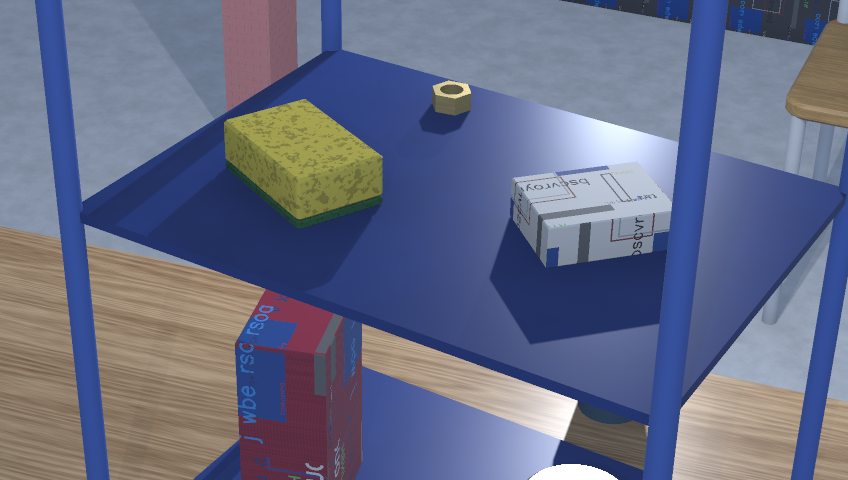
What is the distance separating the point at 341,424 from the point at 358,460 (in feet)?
0.28

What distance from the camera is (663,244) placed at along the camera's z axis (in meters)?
1.04

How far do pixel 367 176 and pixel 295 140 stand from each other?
5.5 cm

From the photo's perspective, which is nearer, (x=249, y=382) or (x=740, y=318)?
(x=740, y=318)

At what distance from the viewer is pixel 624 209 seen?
3.372ft

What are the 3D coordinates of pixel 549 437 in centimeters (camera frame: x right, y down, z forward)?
(10.0, 15.8, 134.9)

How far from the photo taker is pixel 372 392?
1.40 metres

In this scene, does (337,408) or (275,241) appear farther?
(337,408)

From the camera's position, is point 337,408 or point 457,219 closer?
point 457,219

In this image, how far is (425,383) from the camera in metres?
1.42

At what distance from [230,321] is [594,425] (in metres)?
0.34

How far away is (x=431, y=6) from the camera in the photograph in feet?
14.51

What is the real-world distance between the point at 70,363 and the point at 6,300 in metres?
0.12

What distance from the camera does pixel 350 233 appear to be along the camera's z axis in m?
1.05

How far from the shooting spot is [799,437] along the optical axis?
3.987 feet

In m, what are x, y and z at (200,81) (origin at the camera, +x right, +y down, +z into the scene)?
(-0.532, -0.377, 4.010)

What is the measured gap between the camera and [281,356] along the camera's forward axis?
1157 millimetres

